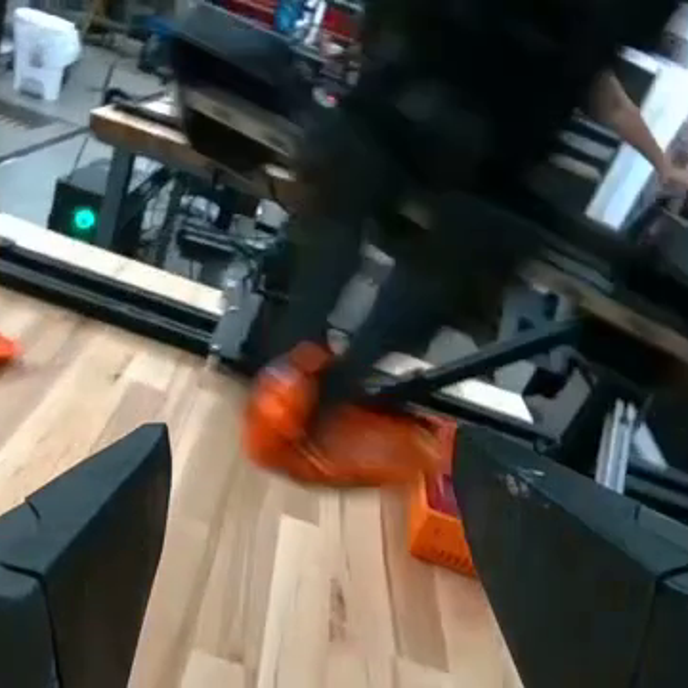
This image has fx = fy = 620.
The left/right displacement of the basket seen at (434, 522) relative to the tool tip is 126 mm to the right.
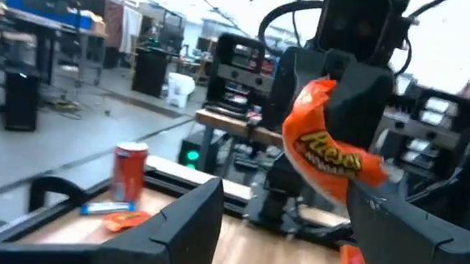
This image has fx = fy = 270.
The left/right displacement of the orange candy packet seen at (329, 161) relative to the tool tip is 17 mm to the right.
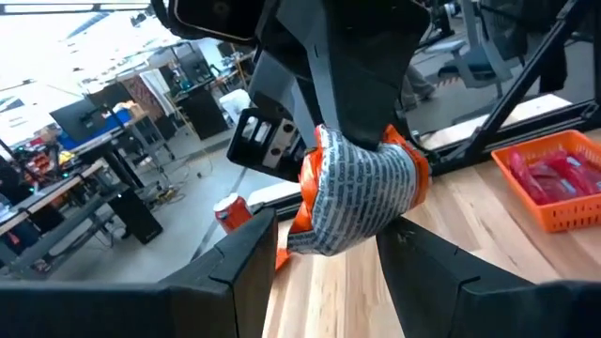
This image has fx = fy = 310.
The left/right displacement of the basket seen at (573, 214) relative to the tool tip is 317 mm to the right.
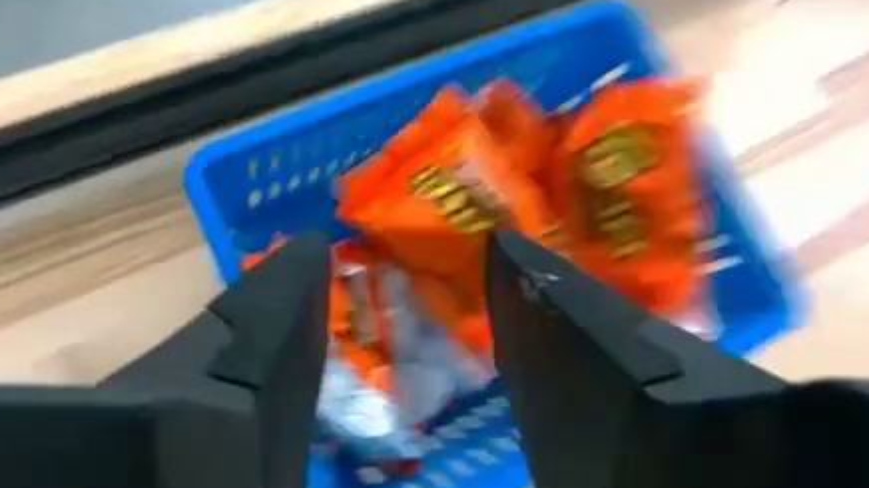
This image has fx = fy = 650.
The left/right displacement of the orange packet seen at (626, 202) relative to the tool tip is 72 mm to the right.
